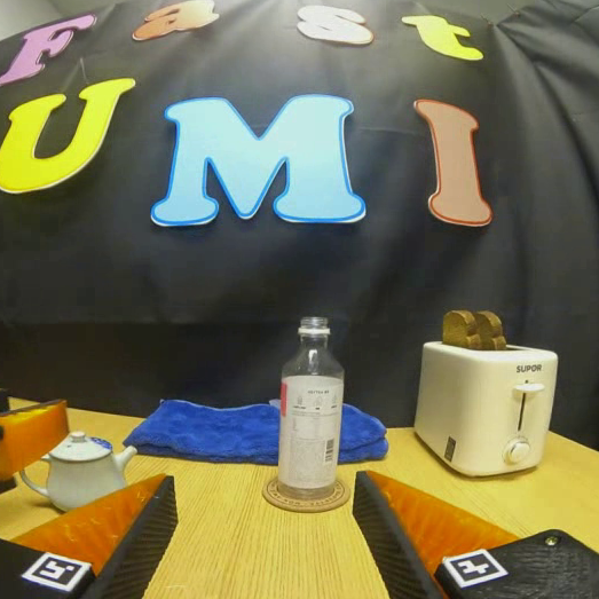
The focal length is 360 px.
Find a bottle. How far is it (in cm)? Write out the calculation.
Position in the image: (313, 370)
Endpoints: (280, 407), (340, 409)
Apparent size = sqrt((340 - 280)^2 + (409 - 407)^2) = 60 px
Actual size ≈ 5.2 cm
Depth = focal length * actual size / apparent size = 360 * 5.2 / 60 = 31.2 cm
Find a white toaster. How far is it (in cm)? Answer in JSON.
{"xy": [486, 387], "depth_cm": 31.1}
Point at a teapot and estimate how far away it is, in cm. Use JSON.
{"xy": [84, 477], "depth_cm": 24.1}
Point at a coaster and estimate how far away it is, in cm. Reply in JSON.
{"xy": [329, 502], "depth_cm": 30.1}
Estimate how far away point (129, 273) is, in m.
0.55
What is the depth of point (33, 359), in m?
0.56
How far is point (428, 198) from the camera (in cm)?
54.2
